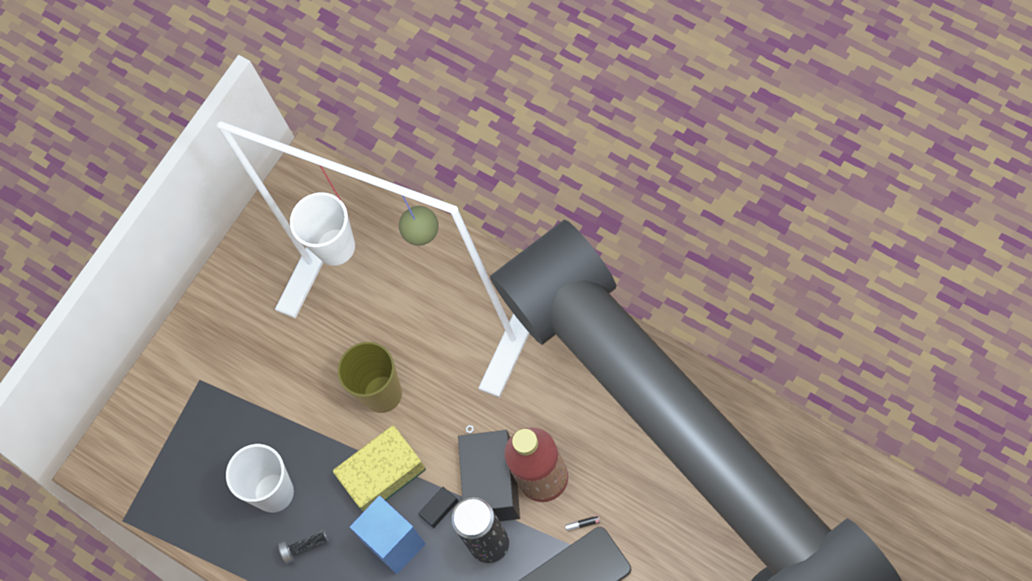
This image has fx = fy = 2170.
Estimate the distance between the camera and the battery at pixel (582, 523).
Around 2.80 m

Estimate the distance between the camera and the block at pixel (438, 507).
Around 2.83 m

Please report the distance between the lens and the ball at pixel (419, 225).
Around 2.59 m

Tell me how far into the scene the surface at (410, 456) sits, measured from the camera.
Around 2.83 m

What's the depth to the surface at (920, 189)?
Around 3.85 m

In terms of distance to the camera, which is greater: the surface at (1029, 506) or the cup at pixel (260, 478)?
The surface at (1029, 506)

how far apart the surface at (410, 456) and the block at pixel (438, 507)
Around 0.08 m

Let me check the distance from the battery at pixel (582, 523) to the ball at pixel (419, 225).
Around 0.47 m

